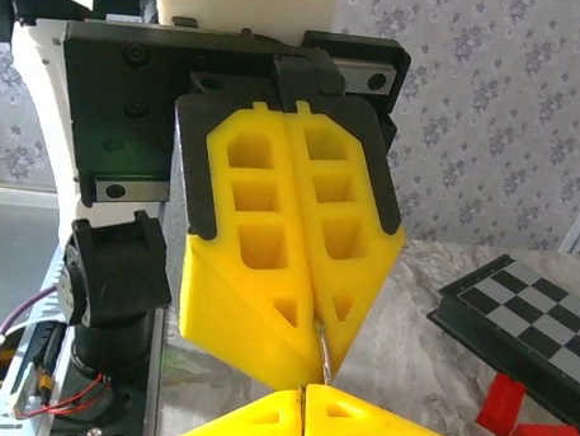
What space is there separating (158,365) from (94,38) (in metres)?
0.396

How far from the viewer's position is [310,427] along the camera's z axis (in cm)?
7.5

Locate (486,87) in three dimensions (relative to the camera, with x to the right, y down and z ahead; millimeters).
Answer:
(288, -191, 723)

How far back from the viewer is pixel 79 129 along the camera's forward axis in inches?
5.37

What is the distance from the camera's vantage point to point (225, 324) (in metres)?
0.105

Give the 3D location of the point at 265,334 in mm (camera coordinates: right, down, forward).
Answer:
(-5, 24, 99)

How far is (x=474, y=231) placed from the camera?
0.863 m

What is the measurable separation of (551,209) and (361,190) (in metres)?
0.867

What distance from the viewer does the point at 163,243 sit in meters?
0.403

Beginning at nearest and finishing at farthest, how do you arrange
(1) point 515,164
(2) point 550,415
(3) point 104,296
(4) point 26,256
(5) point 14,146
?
(3) point 104,296 < (2) point 550,415 < (4) point 26,256 < (5) point 14,146 < (1) point 515,164

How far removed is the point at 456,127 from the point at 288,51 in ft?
2.198

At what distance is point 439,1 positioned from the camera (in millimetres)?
650

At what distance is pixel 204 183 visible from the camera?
0.107 meters

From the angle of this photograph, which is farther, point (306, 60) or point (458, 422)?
point (458, 422)

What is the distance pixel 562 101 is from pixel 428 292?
0.377 m

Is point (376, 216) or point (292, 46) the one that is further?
point (292, 46)

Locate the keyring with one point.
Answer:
(325, 351)

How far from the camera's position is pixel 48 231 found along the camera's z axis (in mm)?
611
